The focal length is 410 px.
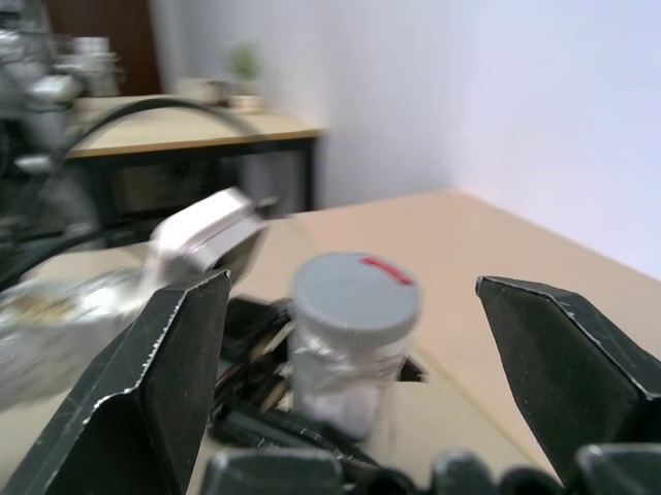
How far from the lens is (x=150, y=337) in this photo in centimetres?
6.5

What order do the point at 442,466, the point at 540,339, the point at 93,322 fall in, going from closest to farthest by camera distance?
the point at 442,466, the point at 540,339, the point at 93,322

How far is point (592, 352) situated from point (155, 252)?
14.7cm

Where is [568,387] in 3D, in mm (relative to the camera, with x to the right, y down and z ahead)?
(42, 24, 70)

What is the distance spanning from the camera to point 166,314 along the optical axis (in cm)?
6.9

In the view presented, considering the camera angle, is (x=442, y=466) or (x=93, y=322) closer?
(x=442, y=466)

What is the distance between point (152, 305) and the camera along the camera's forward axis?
7.2 cm

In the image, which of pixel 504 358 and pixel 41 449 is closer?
pixel 41 449

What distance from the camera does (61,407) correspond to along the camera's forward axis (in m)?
0.058

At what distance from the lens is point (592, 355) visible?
0.211 ft

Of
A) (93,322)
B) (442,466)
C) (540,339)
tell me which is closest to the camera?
(442,466)

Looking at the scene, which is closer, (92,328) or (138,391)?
(138,391)

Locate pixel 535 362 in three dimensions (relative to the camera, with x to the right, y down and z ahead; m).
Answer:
(0.041, 0.023, 0.079)

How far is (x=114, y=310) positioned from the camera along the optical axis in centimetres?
20.3

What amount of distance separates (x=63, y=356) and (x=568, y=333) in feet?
0.737

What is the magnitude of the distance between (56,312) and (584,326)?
0.731ft

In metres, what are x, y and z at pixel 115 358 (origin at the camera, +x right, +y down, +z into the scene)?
(-0.032, 0.017, 0.062)

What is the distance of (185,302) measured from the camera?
0.074 m

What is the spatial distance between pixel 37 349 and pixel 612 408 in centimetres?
23.2

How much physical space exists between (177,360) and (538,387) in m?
0.067

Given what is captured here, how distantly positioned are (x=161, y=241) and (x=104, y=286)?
3.02 inches

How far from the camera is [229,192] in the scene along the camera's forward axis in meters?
0.176

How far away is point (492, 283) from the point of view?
9.7cm
